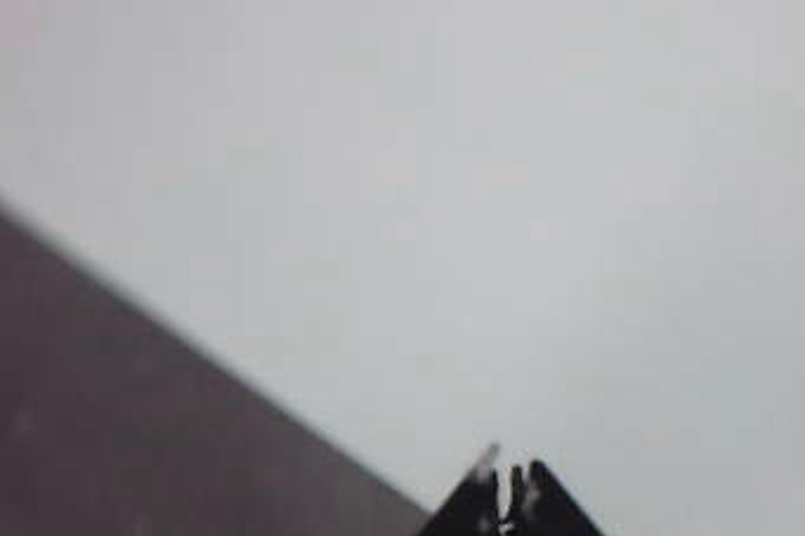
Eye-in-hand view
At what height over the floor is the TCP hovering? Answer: 30.1 cm
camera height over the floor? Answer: 34.1 cm
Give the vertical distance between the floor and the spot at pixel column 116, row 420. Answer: 0.0 cm
